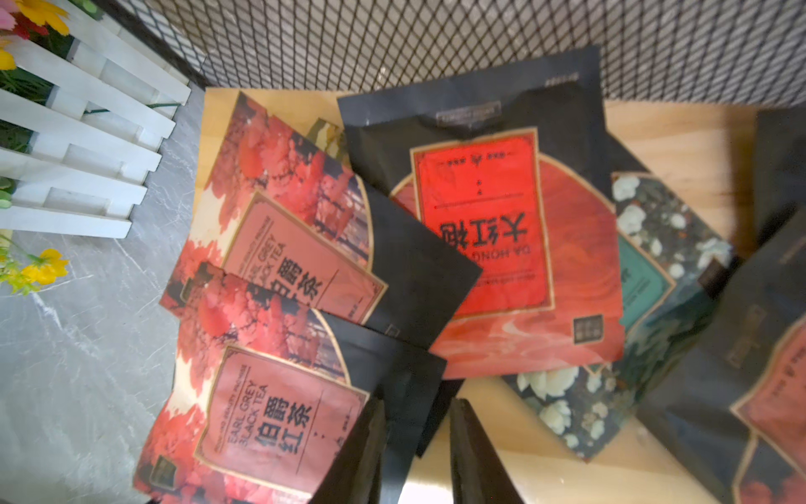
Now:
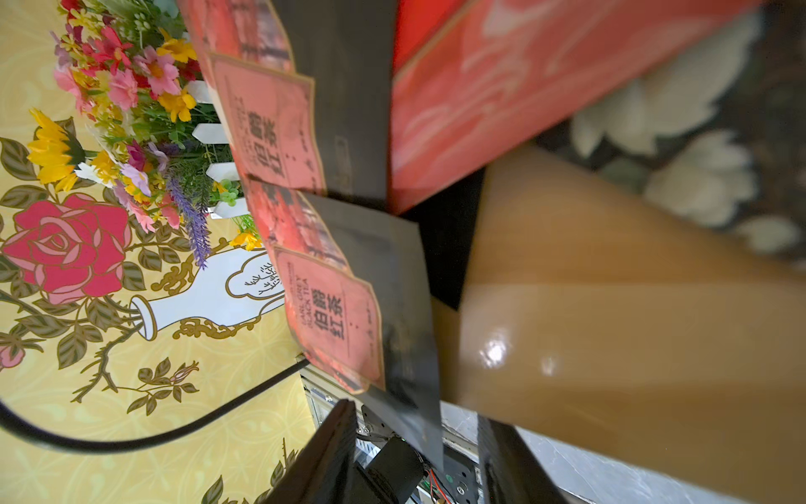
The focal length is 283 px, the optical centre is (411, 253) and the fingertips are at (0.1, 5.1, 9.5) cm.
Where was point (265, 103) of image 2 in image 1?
[318, 267]
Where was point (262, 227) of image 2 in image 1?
[217, 320]
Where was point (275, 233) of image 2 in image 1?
[240, 332]
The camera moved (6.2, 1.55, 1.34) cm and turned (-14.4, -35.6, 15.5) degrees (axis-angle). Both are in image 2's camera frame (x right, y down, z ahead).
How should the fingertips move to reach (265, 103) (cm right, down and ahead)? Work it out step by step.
In image 1: (318, 267)
Lens distortion: small
Corrected for the turn = (318, 267) rotated by (14.4, 35.6, -15.5) degrees = (496, 194)
Parallax in x = 496 − 265 = 231 px
Pixels from centre = 496 − 411 = 85 px
Depth = (focal length × move right − pixels from centre × move ahead) ÷ parallax = (283 × 6.2 − 85 × 1.34) ÷ 231 = (1754.6 − 113.9) ÷ 231 = 1640.7 ÷ 231 = 7.1 cm
Right of the camera ≈ -3.7 cm
Down from the camera ≈ -3.5 cm
Offset = (right, down, depth) − fingertips = (-3.7, -3.5, 7.1) − (0.1, 5.1, 9.5) = (-3.8, -8.6, -2.4) cm
Would closing now pinch that exact spot? no
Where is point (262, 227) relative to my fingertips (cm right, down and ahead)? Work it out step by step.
In image 1: (217, 320)
Lens distortion: small
Corrected for the turn = (217, 320) rotated by (14.4, 35.6, -15.5) degrees = (429, 260)
Parallax in x = 429 − 262 = 167 px
Pixels from centre = 429 − 411 = 18 px
Depth = (focal length × move right − pixels from centre × move ahead) ÷ parallax = (283 × 6.2 − 18 × 1.34) ÷ 167 = (1754.6 − 24.12) ÷ 167 = 1730.48 ÷ 167 = 10.4 cm
Right of the camera = (x − centre x) × depth ÷ focal length = (262 − 411) × 10.4 ÷ 283 = -5.5 cm
Down from the camera = (y − centre y) × depth ÷ focal length = (227 − 253) × 10.4 ÷ 283 = -1.0 cm
Offset = (right, down, depth) − fingertips = (-5.5, -1.0, 10.4) − (0.1, 5.1, 9.5) = (-5.6, -6.1, 0.9) cm
Would closing now pinch that exact spot? no
